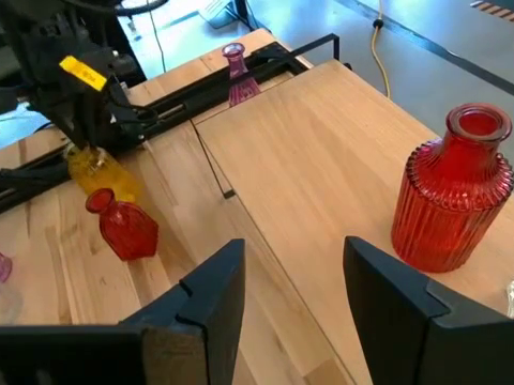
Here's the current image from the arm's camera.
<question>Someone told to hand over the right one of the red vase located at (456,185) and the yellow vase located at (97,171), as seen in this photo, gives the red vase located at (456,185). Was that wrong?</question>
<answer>no</answer>
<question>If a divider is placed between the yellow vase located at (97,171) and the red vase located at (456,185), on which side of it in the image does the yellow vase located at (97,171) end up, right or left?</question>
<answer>left</answer>
